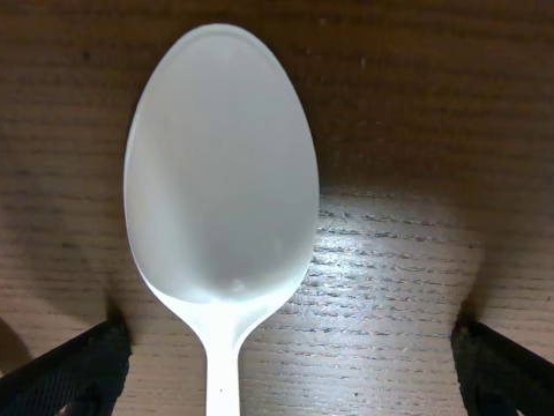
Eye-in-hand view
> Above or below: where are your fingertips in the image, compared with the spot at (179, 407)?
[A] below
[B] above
[B] above
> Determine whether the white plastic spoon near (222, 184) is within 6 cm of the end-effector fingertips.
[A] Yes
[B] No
[A] Yes
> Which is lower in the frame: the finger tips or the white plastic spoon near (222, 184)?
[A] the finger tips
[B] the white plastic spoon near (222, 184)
[A] the finger tips
